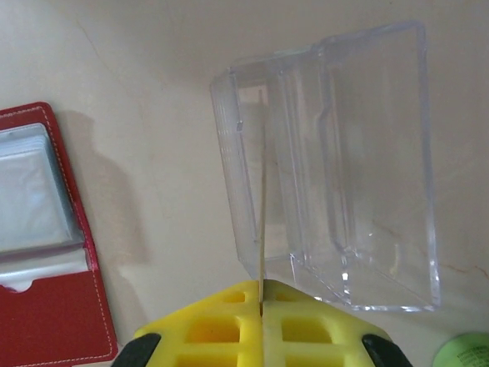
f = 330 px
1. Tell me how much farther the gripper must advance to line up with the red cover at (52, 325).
6.8 cm.
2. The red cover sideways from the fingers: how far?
Left: 12.8 cm.
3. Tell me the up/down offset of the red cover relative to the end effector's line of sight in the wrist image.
Down: 9.7 cm.
